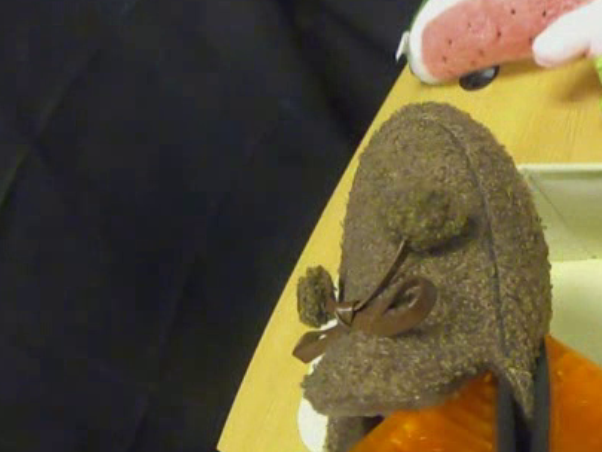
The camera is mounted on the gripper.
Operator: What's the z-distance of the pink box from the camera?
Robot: I'd need a view that shows the pink box, and this one doesn't.
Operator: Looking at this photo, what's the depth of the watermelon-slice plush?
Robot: 434mm
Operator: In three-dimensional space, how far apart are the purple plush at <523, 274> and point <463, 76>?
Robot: I can't tell, because I don't see any purple plush.
